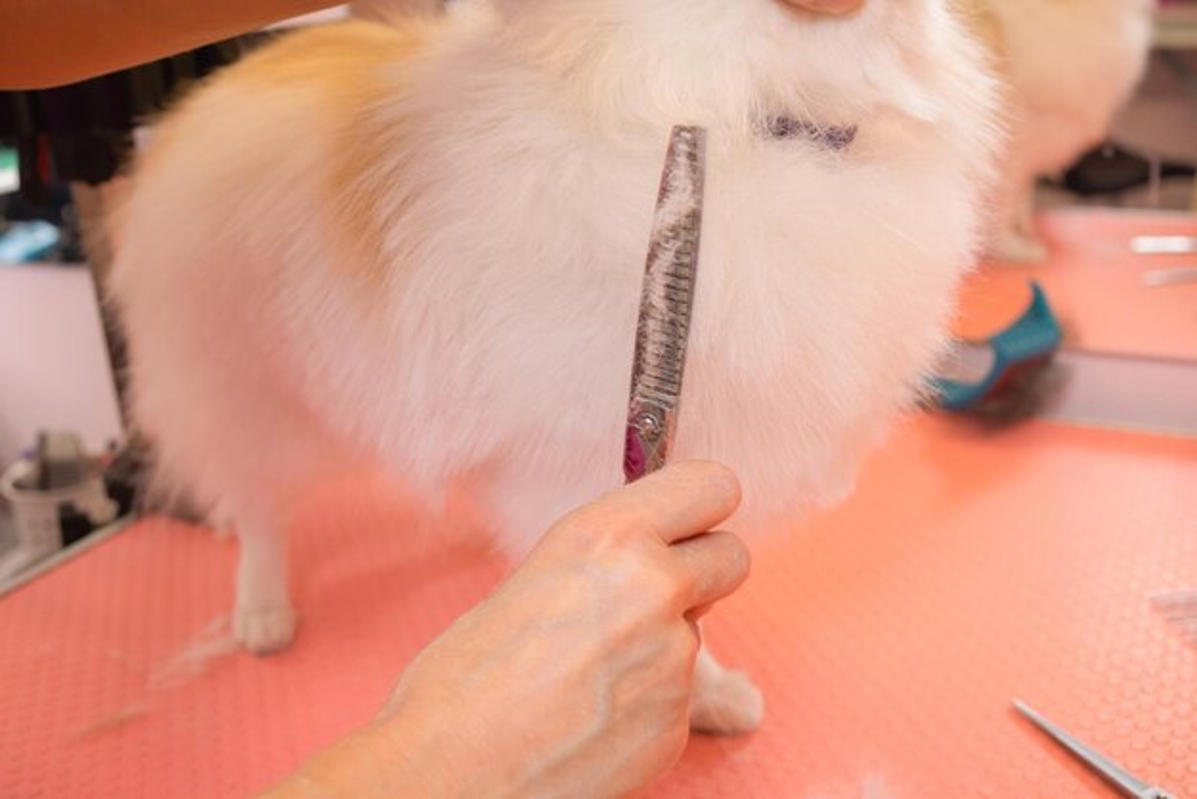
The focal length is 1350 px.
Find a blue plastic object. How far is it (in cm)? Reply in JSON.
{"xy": [1002, 356], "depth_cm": 59.3}
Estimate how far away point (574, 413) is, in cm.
35.7
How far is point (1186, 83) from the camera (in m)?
0.739
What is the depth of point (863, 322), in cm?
35.2
